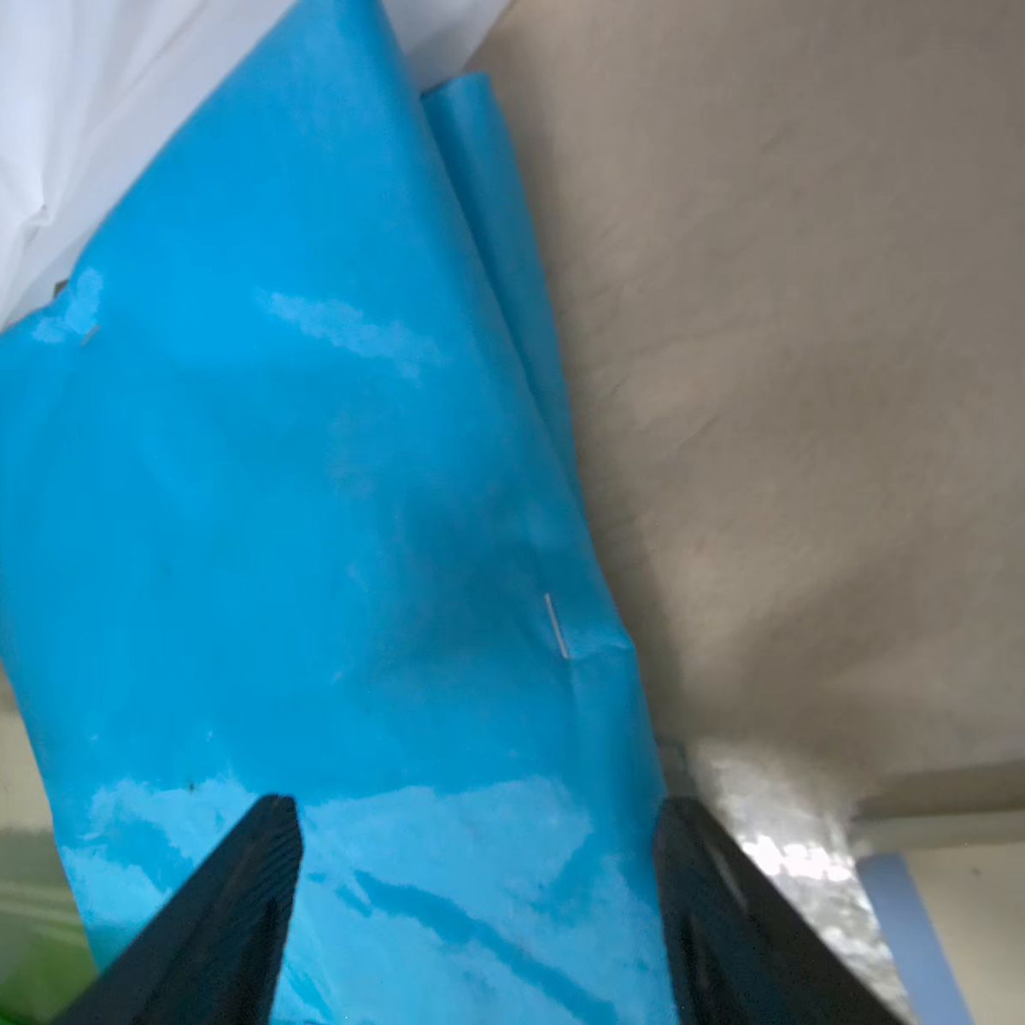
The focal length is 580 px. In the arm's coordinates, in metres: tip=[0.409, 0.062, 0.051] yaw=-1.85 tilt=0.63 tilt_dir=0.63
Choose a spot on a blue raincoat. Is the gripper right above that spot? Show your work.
Blue raincoat: at (287, 533)
Going straight down, the gripper lands at: (520, 791)
Error right in the image: about -0.054 m
Error up in the image: about 0.042 m
Image right, in the arm's axes = (cos(yaw), sin(yaw)) = (cos(-1.85), sin(-1.85)) = (-0.276, -0.961)
Image up, in the arm's axes = (-sin(yaw), cos(yaw)) = (0.961, -0.276)
Move = error right * image right + error up * image up = -0.054 * (-0.276, -0.961) + 0.042 * (0.961, -0.276) = (0.055, 0.040) m
Goal = tip + move = (0.409, 0.062) + (0.055, 0.040) = (0.464, 0.102) m
Length of the move = sqrt(0.055^2 + 0.040^2) = 0.068 m
Lined up (within 0.02 m)? 0.068 >= 0.02, so no
